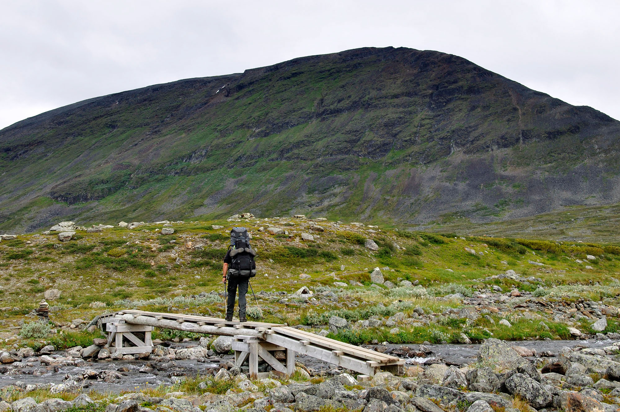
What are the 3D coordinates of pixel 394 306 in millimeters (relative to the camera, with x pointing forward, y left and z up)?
(20938, -4358, -5154)

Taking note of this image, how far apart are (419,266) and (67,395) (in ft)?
122

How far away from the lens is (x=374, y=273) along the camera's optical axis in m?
33.0

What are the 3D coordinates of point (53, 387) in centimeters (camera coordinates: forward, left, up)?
(934, 588, -417)

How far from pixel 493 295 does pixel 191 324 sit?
2141 cm

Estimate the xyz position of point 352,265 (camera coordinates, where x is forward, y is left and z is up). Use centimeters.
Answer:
(3909, -406, -573)

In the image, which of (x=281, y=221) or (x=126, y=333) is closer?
(x=126, y=333)

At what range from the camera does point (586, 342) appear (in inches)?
661

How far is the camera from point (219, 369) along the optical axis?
40.6ft

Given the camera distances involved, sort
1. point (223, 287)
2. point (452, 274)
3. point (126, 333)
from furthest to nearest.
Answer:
point (452, 274), point (223, 287), point (126, 333)

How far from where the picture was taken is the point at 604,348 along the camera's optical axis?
13.8 m

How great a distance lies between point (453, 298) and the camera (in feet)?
81.0

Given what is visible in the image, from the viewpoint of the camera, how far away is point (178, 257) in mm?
36531

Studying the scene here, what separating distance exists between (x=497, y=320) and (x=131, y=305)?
61.4 feet

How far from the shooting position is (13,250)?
34.5 meters

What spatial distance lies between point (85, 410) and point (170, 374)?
16.7 feet

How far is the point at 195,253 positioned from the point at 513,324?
27.3 meters

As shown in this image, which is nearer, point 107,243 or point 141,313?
point 141,313

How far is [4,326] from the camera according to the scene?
17.2 meters

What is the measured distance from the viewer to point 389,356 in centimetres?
859

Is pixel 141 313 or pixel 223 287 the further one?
pixel 223 287

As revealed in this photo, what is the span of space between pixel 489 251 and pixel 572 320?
104 feet

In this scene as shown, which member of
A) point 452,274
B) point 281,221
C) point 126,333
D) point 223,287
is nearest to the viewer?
point 126,333
